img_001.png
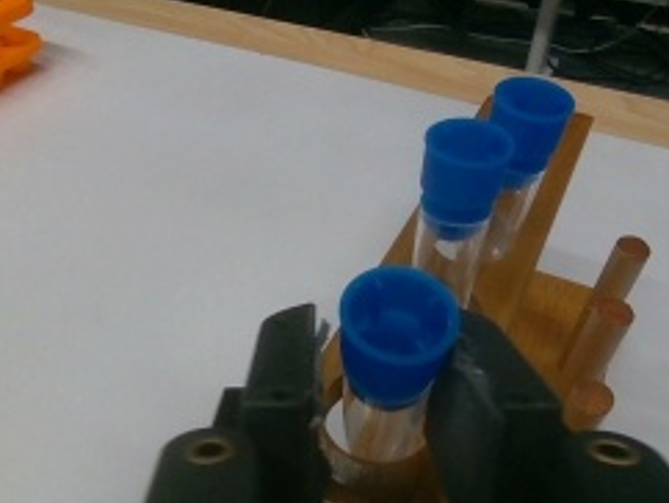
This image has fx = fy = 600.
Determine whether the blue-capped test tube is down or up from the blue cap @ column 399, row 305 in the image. Up.
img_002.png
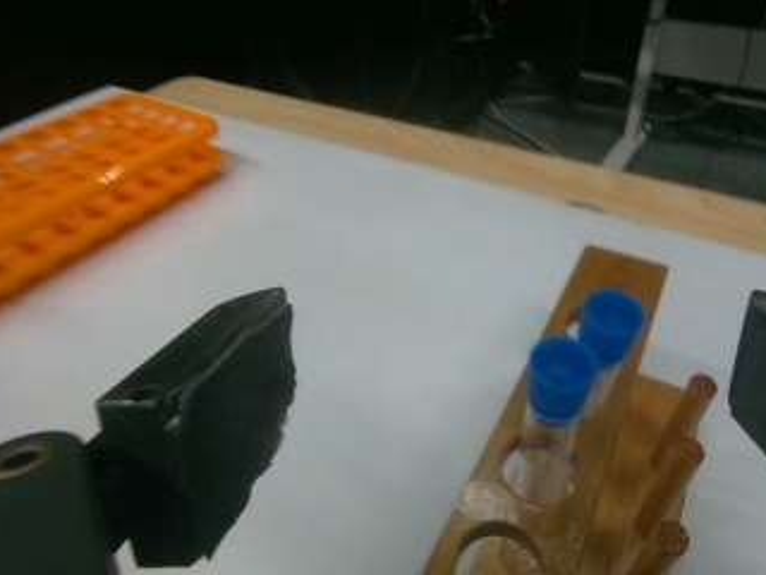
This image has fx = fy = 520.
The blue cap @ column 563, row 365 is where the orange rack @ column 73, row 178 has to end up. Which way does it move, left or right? Right.
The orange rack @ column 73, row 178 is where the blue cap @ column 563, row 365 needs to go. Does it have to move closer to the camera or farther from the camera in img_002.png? Farther.
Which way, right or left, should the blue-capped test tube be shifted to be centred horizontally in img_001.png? Left.
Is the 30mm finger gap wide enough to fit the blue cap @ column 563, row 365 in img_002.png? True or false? True.
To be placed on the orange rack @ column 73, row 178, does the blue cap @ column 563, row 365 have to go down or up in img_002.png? Up.
